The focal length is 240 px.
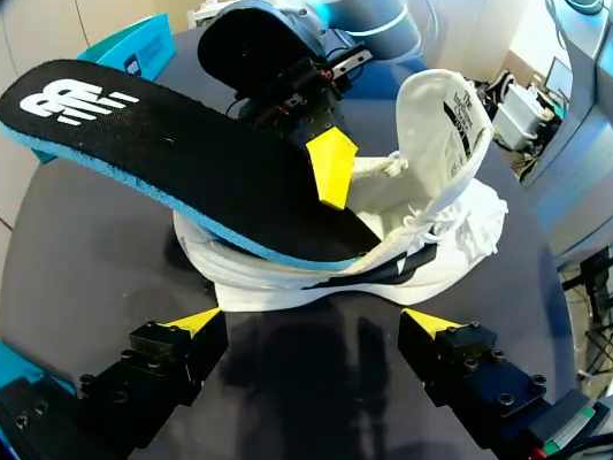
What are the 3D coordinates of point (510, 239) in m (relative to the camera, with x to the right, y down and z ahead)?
(0.255, 0.015, 0.227)

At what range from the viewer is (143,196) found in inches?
9.67

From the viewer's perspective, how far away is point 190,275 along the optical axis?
0.205 metres

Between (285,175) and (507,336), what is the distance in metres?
0.270

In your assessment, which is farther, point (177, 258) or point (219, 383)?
point (177, 258)

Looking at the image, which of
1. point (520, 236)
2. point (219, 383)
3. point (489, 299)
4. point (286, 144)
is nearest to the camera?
point (286, 144)

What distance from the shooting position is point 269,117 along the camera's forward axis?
0.165 m

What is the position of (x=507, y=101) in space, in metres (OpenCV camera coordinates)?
(1.734, -1.092, 1.330)

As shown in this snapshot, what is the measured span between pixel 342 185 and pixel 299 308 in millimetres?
118

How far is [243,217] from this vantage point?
9.0 centimetres

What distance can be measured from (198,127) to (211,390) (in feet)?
0.633

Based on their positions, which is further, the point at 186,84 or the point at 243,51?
the point at 186,84

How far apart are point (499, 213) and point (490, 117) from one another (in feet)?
7.750

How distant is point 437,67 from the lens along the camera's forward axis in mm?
1773

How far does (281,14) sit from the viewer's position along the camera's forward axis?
0.118 m

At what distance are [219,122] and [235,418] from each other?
0.686 feet

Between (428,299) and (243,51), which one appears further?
(428,299)

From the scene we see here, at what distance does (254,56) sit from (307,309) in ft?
0.652

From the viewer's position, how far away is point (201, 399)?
6.05 inches

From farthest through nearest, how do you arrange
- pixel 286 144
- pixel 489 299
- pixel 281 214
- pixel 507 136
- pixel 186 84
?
pixel 507 136
pixel 186 84
pixel 489 299
pixel 286 144
pixel 281 214

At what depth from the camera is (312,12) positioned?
0.562 ft

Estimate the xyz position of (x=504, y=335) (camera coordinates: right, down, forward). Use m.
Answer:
(0.207, 0.114, 0.175)

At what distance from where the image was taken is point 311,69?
0.456 ft
